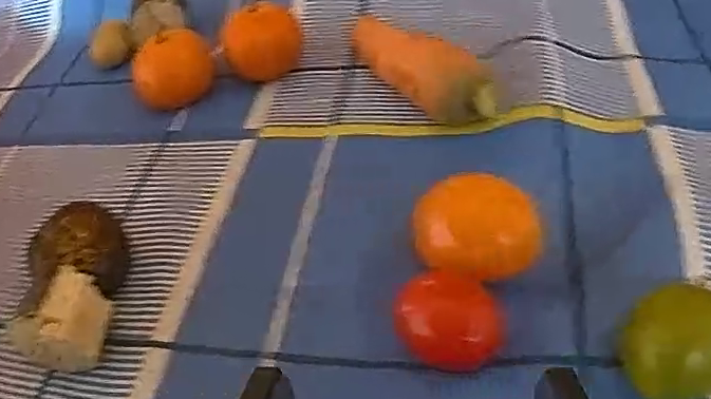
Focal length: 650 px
[INFO] the red tomato at (x=446, y=318) width, estimated: 3.1 cm.
[INFO] the carrot aperture needed: 2.8 cm.
[INFO] further back: the orange-yellow fruit at (x=475, y=222) or the green tomato at (x=680, y=331): The orange-yellow fruit.
[INFO] true distance the red tomato at (x=446, y=318) to the carrot at (x=446, y=79): 10.7 cm.
